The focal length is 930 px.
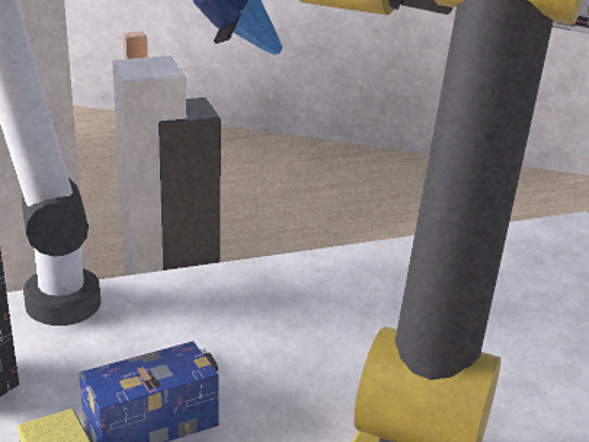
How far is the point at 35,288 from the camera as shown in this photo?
3.835 feet

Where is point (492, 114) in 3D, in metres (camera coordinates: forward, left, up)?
(0.782, -0.163, 0.088)

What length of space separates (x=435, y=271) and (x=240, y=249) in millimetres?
1838

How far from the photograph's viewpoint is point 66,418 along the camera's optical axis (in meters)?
0.972

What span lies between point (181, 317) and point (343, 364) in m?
0.222

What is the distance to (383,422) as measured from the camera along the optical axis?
866mm

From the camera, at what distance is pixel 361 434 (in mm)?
962

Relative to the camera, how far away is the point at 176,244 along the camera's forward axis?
7.638 feet

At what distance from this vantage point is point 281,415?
103.4 cm

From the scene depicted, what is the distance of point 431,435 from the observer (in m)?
0.851

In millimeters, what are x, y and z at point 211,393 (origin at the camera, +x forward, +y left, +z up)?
(984, 89, -184)

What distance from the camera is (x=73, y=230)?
1.106 m

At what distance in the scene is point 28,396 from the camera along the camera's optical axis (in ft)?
3.410

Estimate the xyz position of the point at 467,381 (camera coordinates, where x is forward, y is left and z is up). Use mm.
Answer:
(845, -157, -146)
